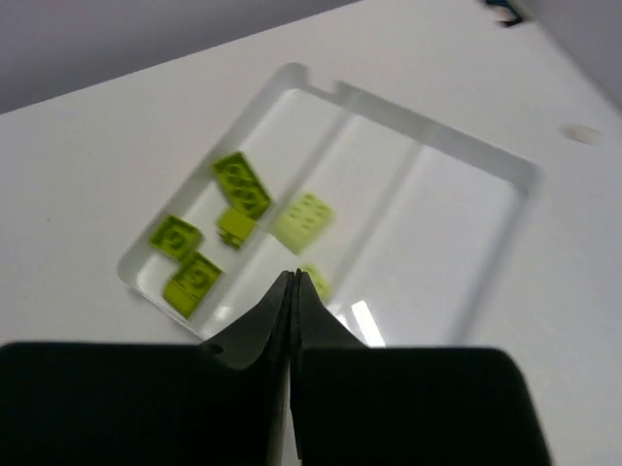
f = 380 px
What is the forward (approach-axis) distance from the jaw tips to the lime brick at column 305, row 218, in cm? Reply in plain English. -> Along the tool axis, the lime brick at column 305, row 218 sits beyond the tool tip by 14.0 centimetres.
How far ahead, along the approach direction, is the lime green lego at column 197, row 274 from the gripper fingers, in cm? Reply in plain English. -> Depth-wise, along the approach, the lime green lego at column 197, row 274 lies in front of the fingers by 9.3 centimetres.
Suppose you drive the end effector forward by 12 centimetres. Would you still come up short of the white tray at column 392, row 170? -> yes
